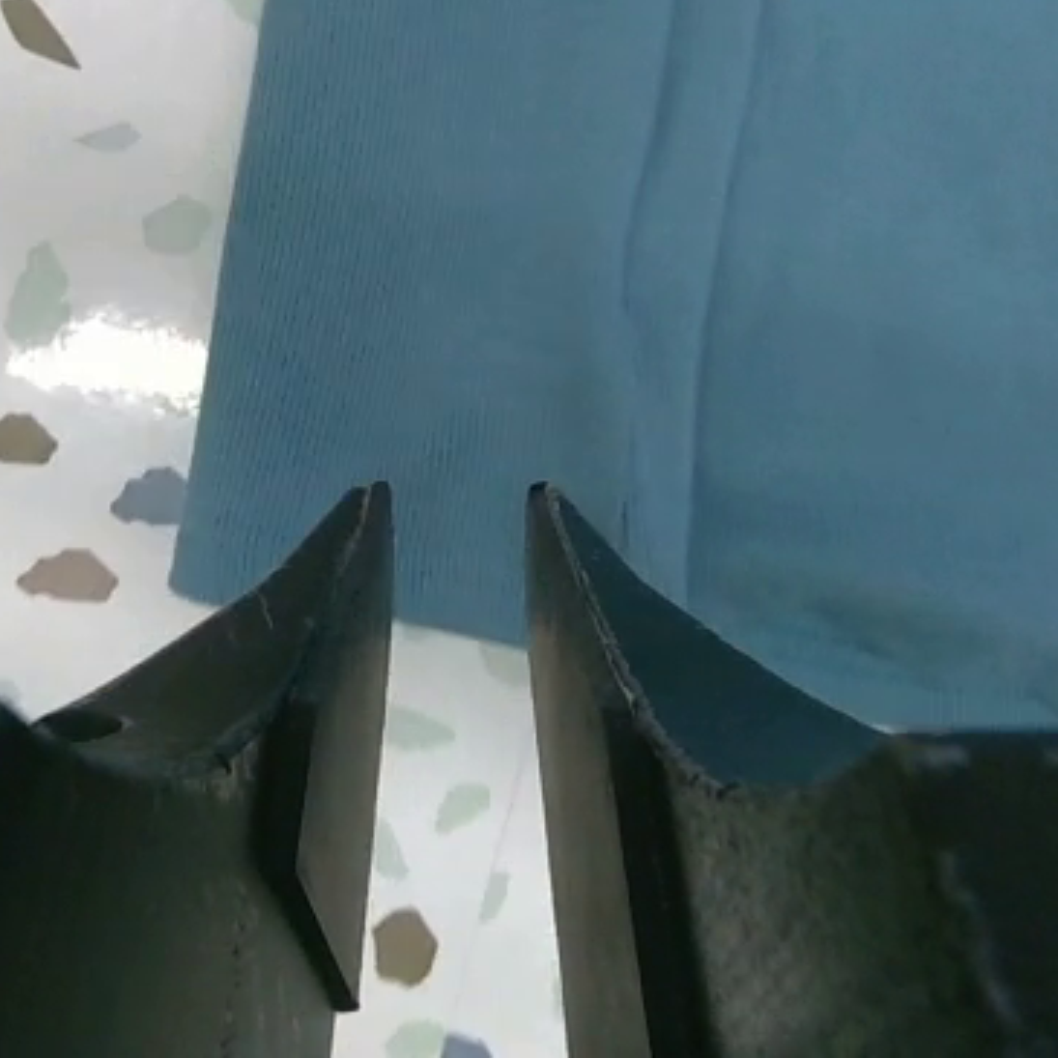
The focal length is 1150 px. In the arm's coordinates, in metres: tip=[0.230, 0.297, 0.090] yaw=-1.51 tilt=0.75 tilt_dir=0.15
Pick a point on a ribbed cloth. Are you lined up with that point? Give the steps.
Ribbed cloth: pixel (807, 137)
Going straight down, the gripper lands at: (490, 421)
Offset right in the picture ≈ 0.058 m
Offset up in the picture ≈ 0.055 m
Picture right, in the arm's axes = (cos(yaw), sin(yaw)) = (cos(-1.51), sin(-1.51)) = (0.061, -0.998)
Picture up, in the arm's axes = (-sin(yaw), cos(yaw)) = (0.998, 0.061)
Move = offset right * picture right + offset up * picture up = 0.058 * (0.061, -0.998) + 0.055 * (0.998, 0.061) = (0.058, -0.055) m
Goal = tip + move = (0.230, 0.297) + (0.058, -0.055) = (0.288, 0.242) m
Distance to move = sqrt(0.058^2 + (-0.055)^2) = 0.080 m
Lined up (within 0.02 m)? 0.080 >= 0.02, so no
